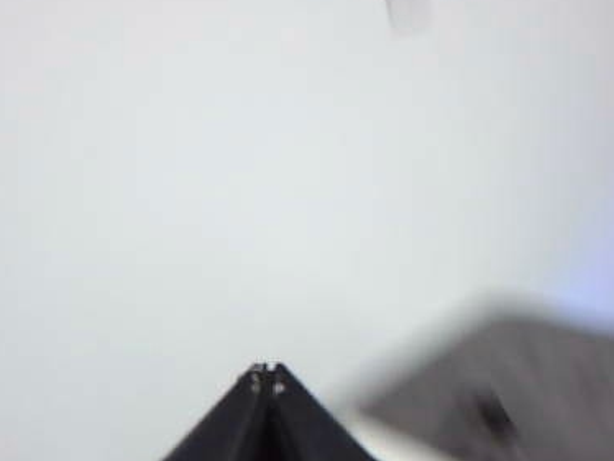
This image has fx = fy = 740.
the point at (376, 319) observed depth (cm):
107.1
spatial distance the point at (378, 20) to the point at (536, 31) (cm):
36.7
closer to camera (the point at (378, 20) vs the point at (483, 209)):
point at (378, 20)
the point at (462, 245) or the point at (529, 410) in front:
point at (529, 410)
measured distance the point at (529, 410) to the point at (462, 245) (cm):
30.5
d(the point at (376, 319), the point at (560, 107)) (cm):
54.4
